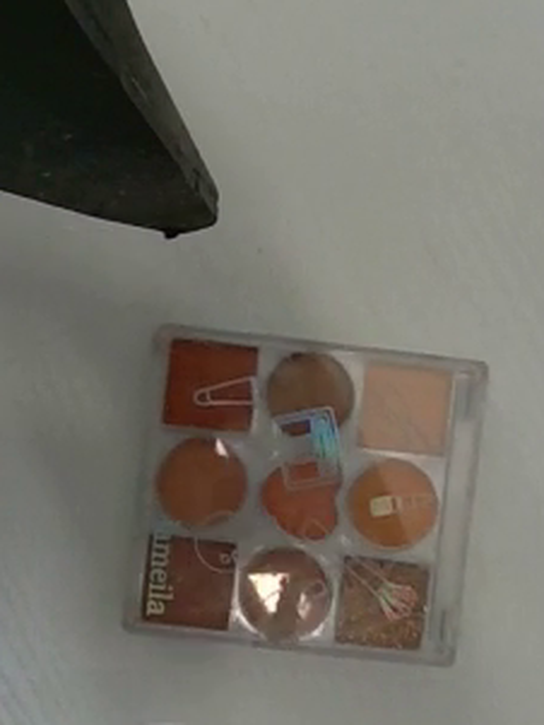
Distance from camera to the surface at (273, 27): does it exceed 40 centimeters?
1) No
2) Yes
1

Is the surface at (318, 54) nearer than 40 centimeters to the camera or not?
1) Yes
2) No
1

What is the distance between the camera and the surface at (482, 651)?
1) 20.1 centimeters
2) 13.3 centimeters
1

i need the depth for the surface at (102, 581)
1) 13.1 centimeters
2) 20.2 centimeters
2

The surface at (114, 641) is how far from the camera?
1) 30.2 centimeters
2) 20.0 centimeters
2

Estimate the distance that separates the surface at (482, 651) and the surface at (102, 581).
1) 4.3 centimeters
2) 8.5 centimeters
2

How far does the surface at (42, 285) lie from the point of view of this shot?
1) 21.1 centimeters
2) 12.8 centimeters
1

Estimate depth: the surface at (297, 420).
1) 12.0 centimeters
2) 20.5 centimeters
2

